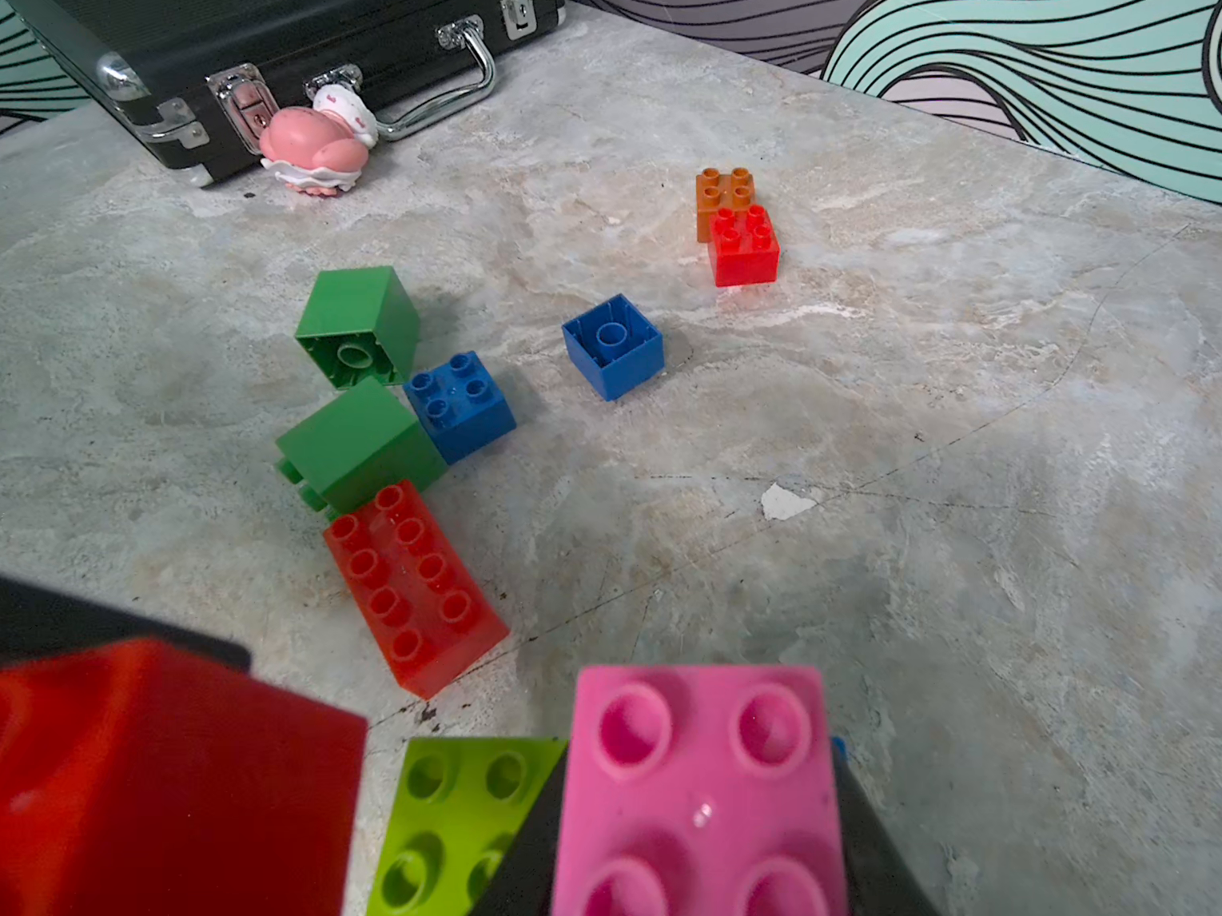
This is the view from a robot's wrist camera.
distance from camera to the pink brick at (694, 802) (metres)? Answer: approx. 0.063 m
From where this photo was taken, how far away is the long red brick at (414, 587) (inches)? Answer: approx. 7.0 in
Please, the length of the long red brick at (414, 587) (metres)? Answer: approx. 0.069 m
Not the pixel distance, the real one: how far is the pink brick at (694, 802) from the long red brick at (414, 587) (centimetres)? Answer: approx. 14.7 cm
